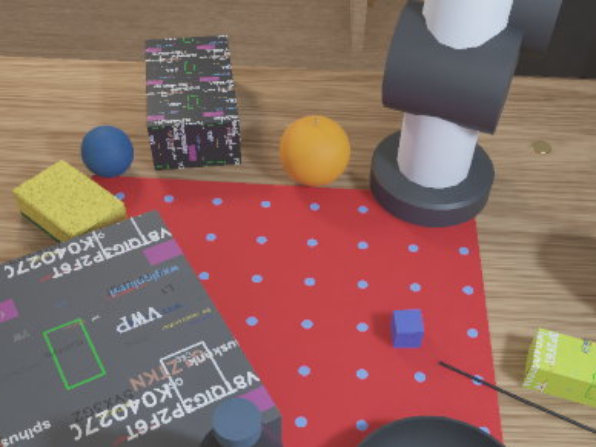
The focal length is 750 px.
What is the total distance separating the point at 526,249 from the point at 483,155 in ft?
0.389

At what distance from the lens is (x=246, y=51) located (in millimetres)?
2549

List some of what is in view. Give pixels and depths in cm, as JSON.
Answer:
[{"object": "sponge", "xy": [68, 203], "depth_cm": 77.3}]

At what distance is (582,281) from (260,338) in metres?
0.338

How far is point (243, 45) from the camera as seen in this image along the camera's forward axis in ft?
8.442

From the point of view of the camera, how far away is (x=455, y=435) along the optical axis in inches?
23.76

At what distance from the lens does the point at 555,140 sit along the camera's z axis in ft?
3.003

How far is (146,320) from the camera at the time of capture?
2.117 ft

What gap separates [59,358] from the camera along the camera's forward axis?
0.617m

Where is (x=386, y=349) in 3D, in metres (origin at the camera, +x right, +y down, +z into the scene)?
(0.083, 0.119, 0.696)

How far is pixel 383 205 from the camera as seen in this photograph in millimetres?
818

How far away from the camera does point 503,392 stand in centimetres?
66.1

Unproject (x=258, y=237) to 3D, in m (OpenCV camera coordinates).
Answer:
(-0.041, 0.015, 0.793)

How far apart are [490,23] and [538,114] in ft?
1.002
